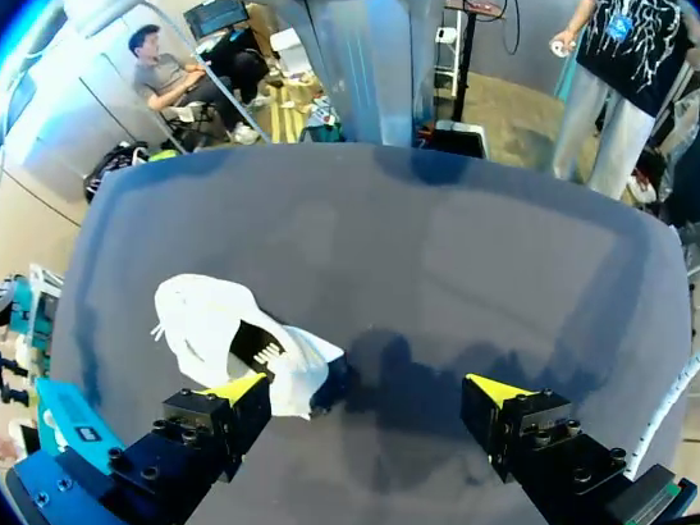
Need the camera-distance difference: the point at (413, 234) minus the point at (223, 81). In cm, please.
Around -92.2 centimetres.
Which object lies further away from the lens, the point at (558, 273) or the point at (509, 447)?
The point at (558, 273).
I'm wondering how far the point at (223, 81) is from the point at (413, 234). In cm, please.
Around 167.4 centimetres.
